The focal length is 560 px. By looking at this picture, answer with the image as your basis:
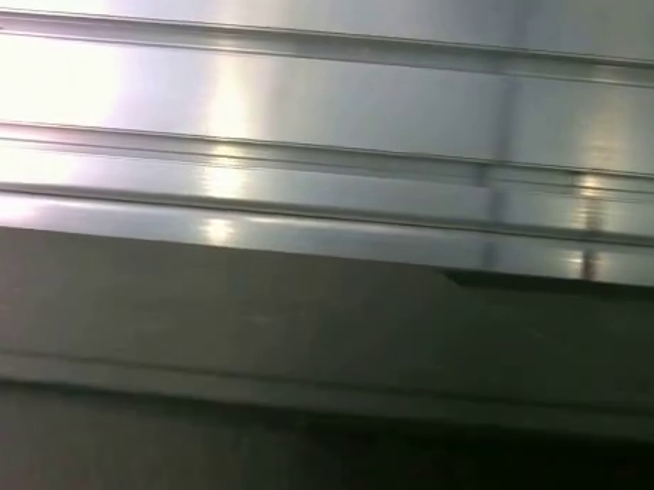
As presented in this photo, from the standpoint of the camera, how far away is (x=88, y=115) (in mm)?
209

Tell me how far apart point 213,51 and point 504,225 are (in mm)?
123

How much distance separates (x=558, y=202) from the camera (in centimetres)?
20.5

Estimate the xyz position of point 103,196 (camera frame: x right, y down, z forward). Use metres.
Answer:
(-0.084, -0.018, 0.218)

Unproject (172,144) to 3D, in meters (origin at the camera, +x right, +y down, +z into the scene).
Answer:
(-0.056, -0.037, 0.210)

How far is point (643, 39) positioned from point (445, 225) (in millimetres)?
96

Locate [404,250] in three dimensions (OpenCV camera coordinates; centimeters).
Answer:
(3.0, 0.2, 21.3)

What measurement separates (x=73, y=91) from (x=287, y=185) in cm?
8.4

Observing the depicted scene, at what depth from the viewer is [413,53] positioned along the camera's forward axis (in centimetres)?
19.9

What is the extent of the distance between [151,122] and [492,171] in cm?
12.5

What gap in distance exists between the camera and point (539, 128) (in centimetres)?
19.9

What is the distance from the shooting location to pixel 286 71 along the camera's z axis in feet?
0.667

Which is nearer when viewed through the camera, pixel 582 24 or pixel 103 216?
pixel 582 24

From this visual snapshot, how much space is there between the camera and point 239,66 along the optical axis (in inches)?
8.04

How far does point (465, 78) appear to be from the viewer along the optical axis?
7.84 inches

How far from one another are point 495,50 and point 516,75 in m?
0.012

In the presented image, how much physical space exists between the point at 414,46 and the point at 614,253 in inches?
4.24

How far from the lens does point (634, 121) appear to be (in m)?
0.196

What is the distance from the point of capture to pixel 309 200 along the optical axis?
0.211 m

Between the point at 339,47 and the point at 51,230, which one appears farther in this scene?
the point at 51,230
